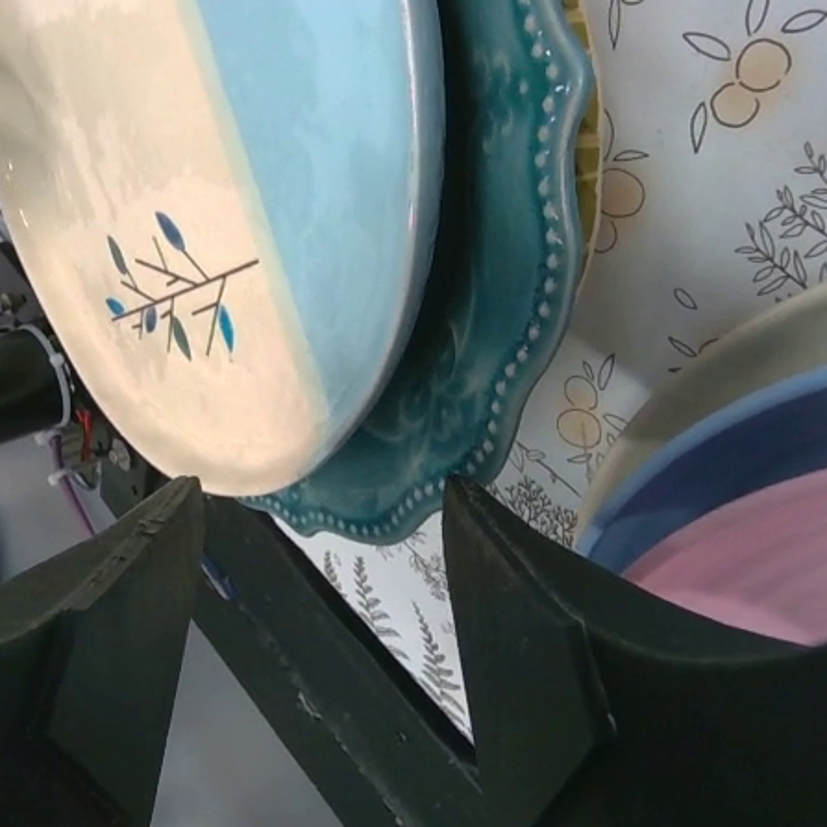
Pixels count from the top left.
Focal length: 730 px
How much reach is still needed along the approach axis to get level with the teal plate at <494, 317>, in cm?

2.3 cm.

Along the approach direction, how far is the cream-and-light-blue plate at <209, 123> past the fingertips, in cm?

7.9 cm.

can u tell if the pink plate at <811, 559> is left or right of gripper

Right.

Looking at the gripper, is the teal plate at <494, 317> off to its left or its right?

Right.

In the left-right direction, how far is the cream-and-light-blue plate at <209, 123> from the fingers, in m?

Left by 0.027 m.

